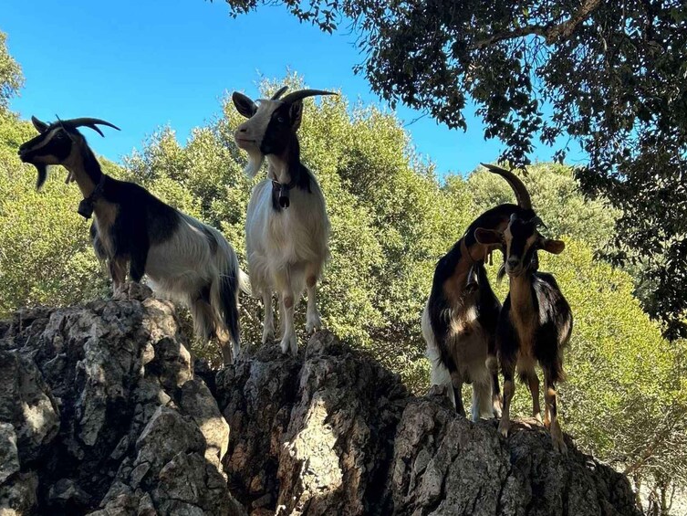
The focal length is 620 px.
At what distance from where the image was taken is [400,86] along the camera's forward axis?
6784 millimetres

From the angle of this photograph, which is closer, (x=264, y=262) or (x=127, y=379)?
(x=127, y=379)

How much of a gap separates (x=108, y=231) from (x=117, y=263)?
1.03 ft

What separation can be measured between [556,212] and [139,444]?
2431cm

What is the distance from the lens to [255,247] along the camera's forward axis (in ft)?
18.5

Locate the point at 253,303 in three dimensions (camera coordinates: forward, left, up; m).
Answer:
(13.90, 2.05, -1.03)

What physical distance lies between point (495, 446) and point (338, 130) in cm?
1280

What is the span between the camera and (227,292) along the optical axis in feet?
22.0

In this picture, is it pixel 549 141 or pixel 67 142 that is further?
pixel 549 141

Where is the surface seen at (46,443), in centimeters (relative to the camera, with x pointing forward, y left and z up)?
(365, 179, -111)

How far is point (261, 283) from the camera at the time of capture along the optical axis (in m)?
5.77

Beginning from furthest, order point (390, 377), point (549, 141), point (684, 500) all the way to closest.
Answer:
point (684, 500) → point (549, 141) → point (390, 377)

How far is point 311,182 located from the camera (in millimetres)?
5330

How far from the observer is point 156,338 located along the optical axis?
4.60 m

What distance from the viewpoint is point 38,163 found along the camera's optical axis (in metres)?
5.62

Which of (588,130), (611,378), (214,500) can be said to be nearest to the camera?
(214,500)

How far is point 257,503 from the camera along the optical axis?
4.20m

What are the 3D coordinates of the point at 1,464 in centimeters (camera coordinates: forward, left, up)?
(327, 184, -111)

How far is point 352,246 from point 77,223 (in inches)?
270

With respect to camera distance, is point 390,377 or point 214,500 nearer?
point 214,500

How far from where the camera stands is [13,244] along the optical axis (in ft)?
48.2

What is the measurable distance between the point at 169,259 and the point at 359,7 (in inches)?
139

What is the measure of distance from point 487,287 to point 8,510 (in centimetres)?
381
